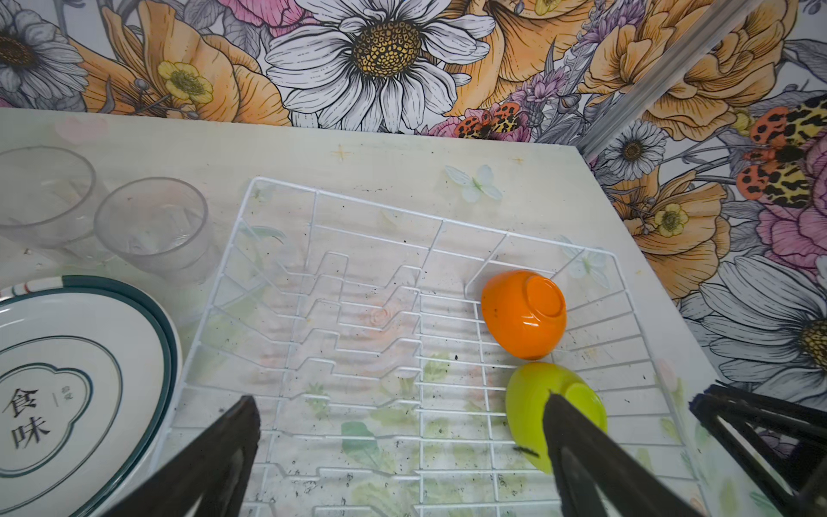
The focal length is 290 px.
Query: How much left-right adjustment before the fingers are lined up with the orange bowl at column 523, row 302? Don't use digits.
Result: right: fifteen centimetres
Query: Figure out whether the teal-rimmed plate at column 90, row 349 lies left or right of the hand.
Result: left
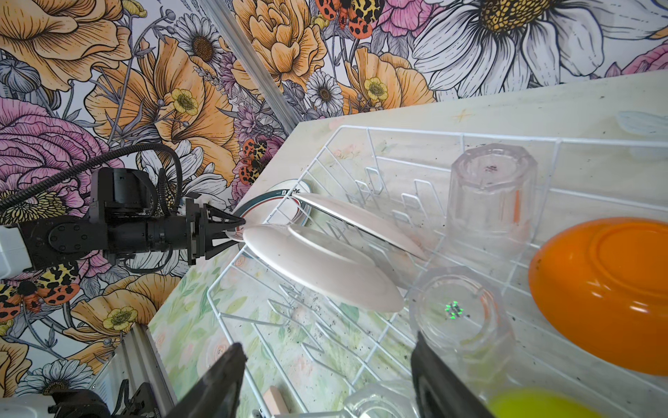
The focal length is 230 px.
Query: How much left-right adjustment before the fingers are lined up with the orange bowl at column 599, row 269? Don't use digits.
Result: right: twenty centimetres
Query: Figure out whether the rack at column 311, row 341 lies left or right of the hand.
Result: left
